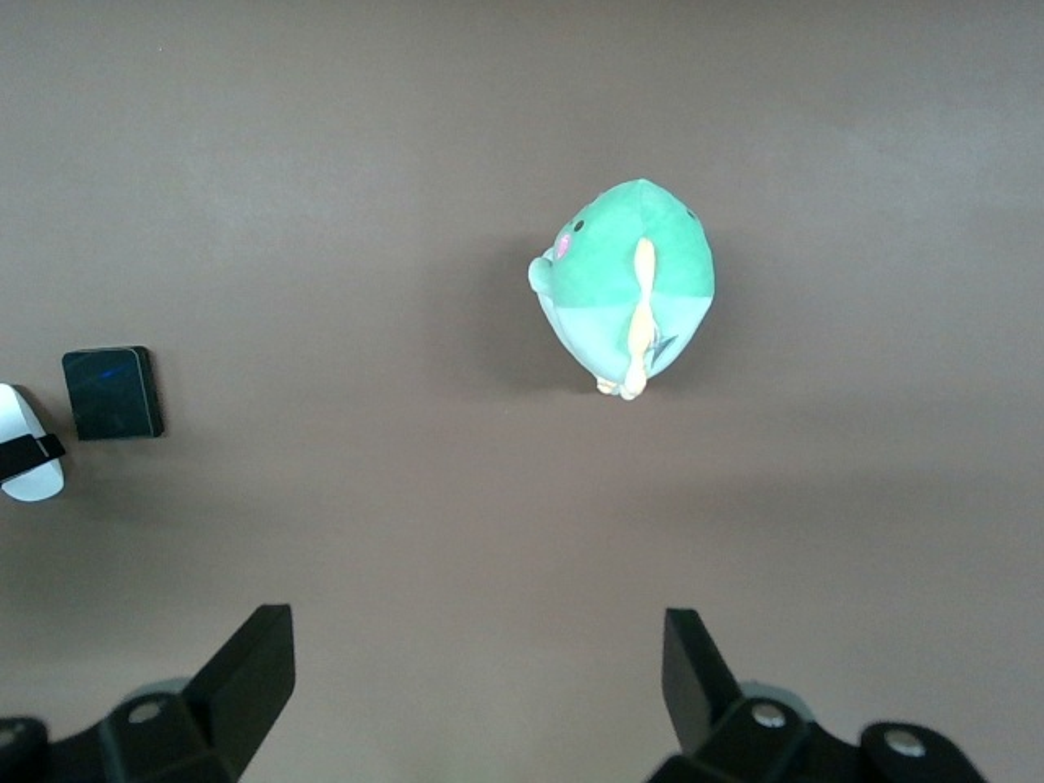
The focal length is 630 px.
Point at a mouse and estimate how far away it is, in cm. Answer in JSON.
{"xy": [25, 464], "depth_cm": 56.1}
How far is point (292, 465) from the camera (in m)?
0.588
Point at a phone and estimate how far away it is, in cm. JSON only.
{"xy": [113, 393], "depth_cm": 56.9}
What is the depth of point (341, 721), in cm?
64.1
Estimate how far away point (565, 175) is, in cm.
53.0
